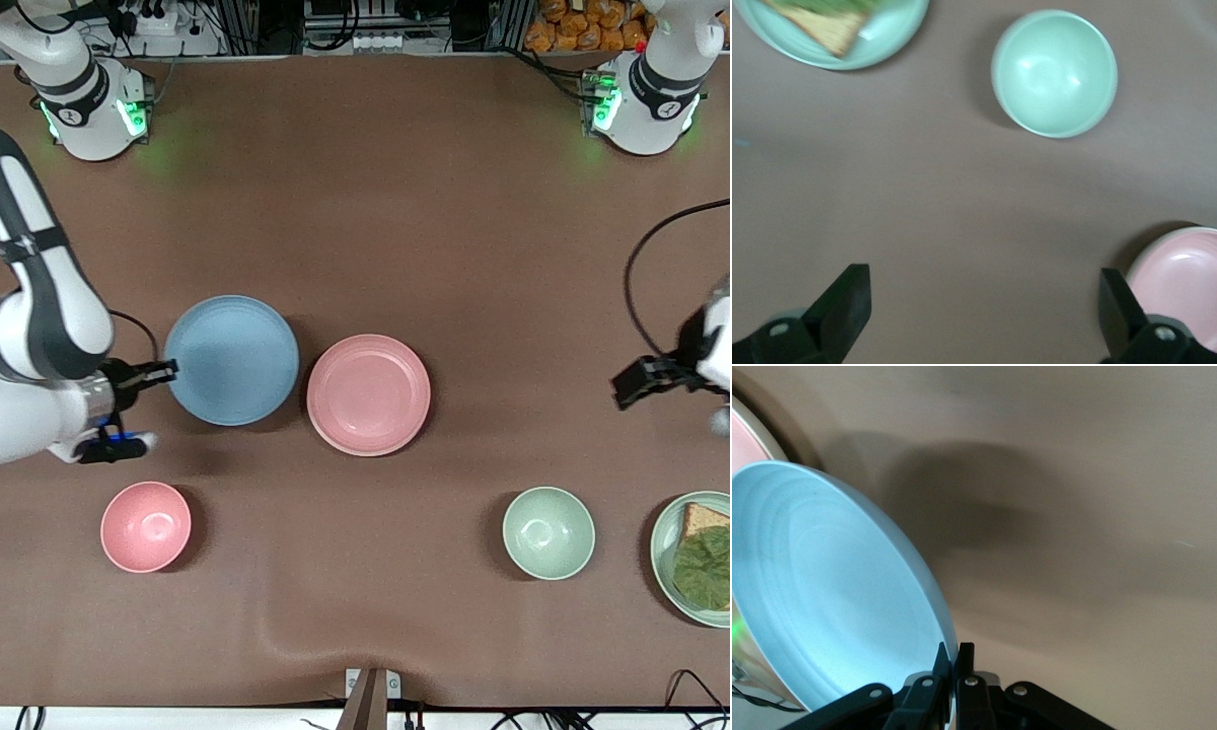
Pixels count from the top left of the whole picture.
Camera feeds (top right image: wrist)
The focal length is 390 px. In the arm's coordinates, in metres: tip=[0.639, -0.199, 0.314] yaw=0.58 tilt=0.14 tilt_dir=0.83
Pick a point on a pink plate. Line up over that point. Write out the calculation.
Pink plate: pixel (1196, 286)
Spot straight below the gripper: (966, 180)
Offset right in the image ≈ 0.297 m
Offset up in the image ≈ -0.150 m
Image right, in the arm's axes = (cos(yaw), sin(yaw)) = (cos(0.58), sin(0.58)) = (0.836, 0.548)
Image up, in the arm's axes = (-sin(yaw), cos(yaw)) = (-0.548, 0.836)
Move = offset right · image right + offset up · image up = 0.297 · (0.836, 0.548) + (-0.150) · (-0.548, 0.836) = (0.330, 0.037) m
Goal = tip + move = (0.639, -0.199) + (0.330, 0.037) = (0.969, -0.162) m
Distance to move = √(0.330² + 0.037²) = 0.332 m
Lined up before the move (within 0.02 m)? 0.332 ≥ 0.02, so no
